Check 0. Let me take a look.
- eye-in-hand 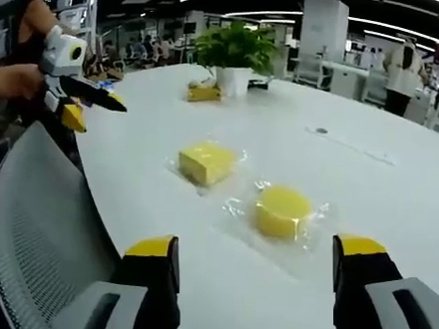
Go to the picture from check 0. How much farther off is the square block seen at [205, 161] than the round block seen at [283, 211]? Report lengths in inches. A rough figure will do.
4 inches

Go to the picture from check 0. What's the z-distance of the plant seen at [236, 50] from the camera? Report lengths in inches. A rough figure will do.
28 inches

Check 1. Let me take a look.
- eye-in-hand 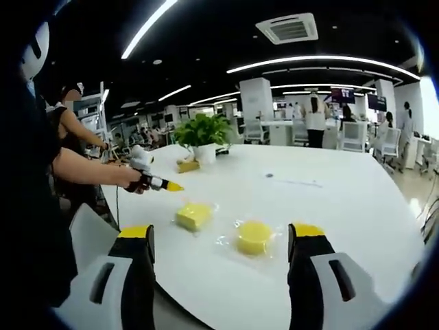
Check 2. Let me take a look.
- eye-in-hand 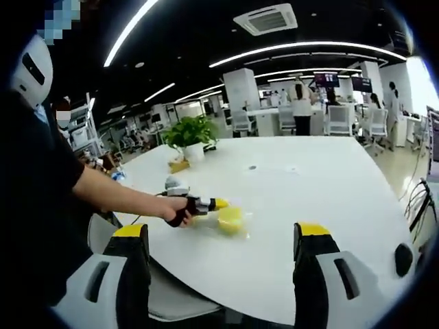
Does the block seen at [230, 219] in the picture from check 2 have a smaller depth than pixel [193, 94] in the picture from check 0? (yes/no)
Yes

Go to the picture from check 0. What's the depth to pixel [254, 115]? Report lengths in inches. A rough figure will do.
26 inches

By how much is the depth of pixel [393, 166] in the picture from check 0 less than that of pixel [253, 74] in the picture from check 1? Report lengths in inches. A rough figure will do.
173 inches

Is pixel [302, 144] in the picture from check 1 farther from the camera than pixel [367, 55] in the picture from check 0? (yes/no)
No

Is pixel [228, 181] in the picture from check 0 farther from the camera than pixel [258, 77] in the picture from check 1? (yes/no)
No

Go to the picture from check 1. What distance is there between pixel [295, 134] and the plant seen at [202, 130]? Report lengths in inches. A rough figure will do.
111 inches

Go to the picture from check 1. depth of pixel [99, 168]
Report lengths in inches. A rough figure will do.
12 inches

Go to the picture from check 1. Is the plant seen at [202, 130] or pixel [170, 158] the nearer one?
The plant seen at [202, 130]

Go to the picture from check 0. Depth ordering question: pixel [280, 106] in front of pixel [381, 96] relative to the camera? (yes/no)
Yes

